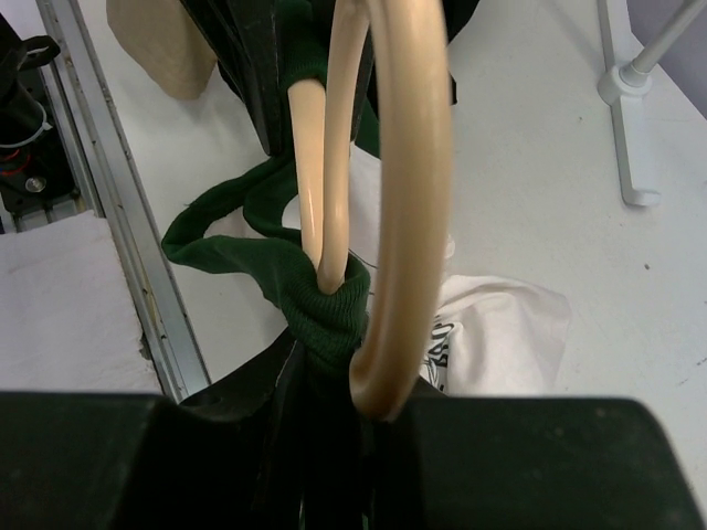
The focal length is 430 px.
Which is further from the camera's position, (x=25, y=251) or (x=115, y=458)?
(x=25, y=251)

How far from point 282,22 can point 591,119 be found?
545 millimetres

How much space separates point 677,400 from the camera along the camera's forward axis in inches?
17.23

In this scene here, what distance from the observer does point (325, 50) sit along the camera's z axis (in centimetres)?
14.8

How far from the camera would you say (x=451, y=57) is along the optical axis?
0.572 m

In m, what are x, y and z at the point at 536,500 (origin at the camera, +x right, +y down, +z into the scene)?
(0.013, 0.016, 0.030)

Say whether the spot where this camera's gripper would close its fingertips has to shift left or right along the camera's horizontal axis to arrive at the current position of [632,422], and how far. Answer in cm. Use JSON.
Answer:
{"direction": "right", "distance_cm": 2.8}

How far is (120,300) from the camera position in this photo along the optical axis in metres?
0.421

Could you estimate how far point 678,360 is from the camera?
45.3 cm

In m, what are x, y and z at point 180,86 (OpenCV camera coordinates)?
(-0.175, -0.187, 0.434)

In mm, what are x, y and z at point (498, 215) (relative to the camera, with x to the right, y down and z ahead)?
(166, -64, 494)

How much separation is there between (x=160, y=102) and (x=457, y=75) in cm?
37.3

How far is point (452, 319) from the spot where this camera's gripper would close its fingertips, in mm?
268

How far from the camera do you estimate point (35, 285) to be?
0.420 m

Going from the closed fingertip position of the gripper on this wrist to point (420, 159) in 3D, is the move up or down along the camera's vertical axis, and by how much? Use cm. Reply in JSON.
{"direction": "up", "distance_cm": 3.0}

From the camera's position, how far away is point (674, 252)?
1.636 ft

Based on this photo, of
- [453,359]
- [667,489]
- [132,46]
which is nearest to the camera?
[667,489]

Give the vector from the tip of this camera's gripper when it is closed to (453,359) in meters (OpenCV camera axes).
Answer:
(0.094, 0.061, 0.233)

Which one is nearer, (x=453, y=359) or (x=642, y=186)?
(x=453, y=359)

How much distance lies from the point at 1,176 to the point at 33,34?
214 mm

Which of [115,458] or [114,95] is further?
[114,95]

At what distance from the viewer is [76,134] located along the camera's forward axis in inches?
19.35

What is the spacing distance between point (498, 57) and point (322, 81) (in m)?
0.528

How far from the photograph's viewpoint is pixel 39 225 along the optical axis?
17.51 inches

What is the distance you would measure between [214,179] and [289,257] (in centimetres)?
39.3

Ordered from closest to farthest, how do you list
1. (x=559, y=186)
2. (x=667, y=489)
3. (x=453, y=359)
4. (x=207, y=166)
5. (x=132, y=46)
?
(x=667, y=489)
(x=453, y=359)
(x=132, y=46)
(x=207, y=166)
(x=559, y=186)

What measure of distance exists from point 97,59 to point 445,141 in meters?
0.628
